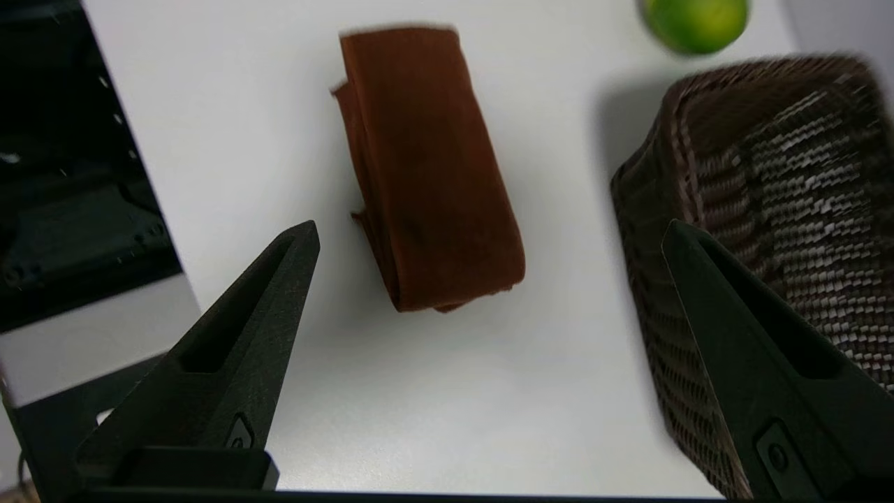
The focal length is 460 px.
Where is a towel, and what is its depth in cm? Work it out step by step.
Position in the image: (429, 168)
Edges: (359, 184), (491, 143)
Apparent size = sqrt((491 - 359)^2 + (184 - 143)^2) = 138 px
Actual size: about 9.1 cm
Depth = focal length * actual size / apparent size = 460 * 9.1 / 138 = 30.3 cm
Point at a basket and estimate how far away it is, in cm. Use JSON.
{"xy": [768, 182], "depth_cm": 39.5}
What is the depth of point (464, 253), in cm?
28.3
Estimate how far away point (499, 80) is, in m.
0.353
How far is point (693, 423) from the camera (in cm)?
31.5
